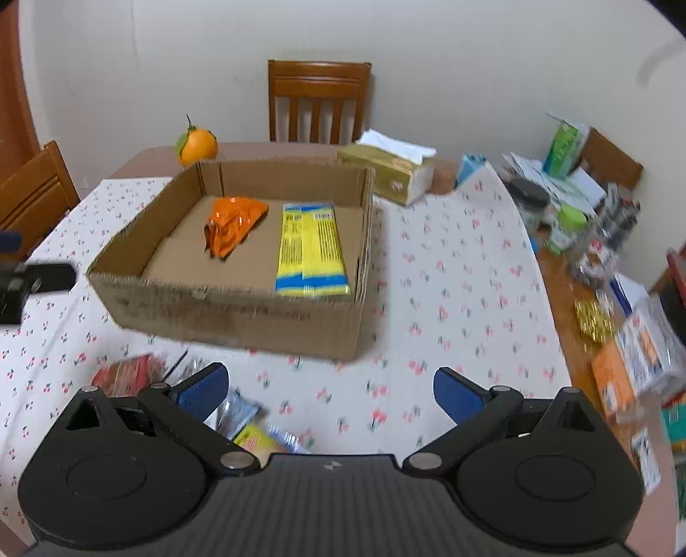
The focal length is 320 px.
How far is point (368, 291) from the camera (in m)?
0.339
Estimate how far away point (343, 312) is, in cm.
22.5
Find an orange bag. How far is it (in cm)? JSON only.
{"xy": [232, 219], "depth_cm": 36.3}
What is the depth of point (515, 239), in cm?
38.0
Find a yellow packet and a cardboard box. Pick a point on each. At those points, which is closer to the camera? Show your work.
Yellow packet: pixel (311, 260), depth ~ 31.7 cm
Cardboard box: pixel (146, 283), depth ~ 22.5 cm
Depths: 22.5 < 31.7
Closer: cardboard box
